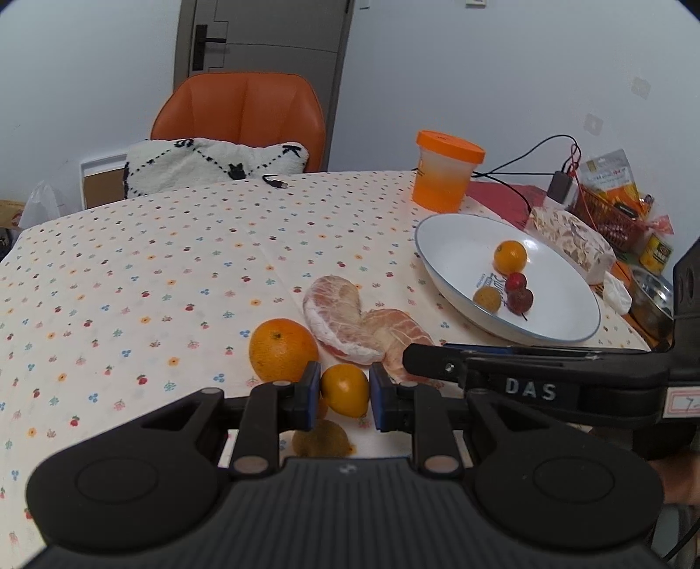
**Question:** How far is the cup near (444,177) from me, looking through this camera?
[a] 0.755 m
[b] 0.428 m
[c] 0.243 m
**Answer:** [b]

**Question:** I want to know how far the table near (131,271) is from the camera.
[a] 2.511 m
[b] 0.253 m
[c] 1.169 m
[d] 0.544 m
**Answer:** [b]

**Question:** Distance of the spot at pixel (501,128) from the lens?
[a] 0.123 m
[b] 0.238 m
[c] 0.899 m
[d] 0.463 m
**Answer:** [c]

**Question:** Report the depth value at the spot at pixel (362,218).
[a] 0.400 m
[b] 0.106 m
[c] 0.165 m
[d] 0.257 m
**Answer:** [a]

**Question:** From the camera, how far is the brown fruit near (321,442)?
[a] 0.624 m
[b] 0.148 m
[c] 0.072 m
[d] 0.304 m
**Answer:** [b]

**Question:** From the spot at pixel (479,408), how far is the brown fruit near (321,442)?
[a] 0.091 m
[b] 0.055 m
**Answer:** [a]

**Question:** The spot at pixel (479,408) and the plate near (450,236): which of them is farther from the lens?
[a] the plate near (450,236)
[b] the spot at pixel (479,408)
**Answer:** [a]

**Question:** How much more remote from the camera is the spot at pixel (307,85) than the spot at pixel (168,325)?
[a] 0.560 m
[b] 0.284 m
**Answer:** [a]

